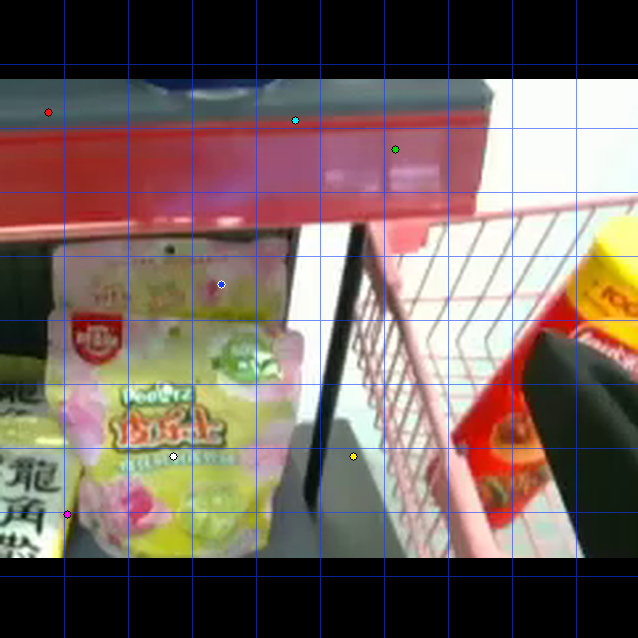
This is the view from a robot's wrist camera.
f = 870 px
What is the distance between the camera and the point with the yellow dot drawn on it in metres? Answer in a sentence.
The distance from the camera to the point with the yellow dot drawn on it is 1.361 m.
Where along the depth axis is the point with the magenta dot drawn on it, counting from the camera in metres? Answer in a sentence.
The distance between the lens and the point with the magenta dot drawn on it is 0.647 m.
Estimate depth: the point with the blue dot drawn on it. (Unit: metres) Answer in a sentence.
From the viewpoint of this photo, the point with the blue dot drawn on it is 0.647 m away.
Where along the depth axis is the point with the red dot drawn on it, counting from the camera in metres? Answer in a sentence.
The scene depth at the point with the red dot drawn on it is 0.318 m.
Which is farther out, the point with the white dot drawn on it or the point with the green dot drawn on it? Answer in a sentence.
Checking the point with the white dot drawn on it against the point with the green dot drawn on it, the farther from the camera turns out to be the point with the white dot drawn on it.
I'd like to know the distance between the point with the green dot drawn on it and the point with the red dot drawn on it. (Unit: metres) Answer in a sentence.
Measured point to point, the point with the green dot drawn on it and the point with the red dot drawn on it are 0.132 m apart.
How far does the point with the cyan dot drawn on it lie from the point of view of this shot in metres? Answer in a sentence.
The point with the cyan dot drawn on it lies at roughly 0.340 m from the camera.
